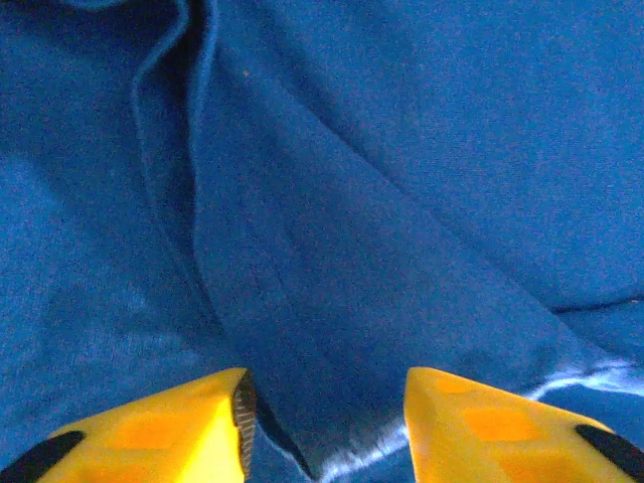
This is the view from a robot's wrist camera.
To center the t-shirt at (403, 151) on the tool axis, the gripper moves 0.021 m right and 0.046 m up.
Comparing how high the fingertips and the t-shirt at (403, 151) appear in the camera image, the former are lower.
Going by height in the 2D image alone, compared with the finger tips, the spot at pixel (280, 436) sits lower.
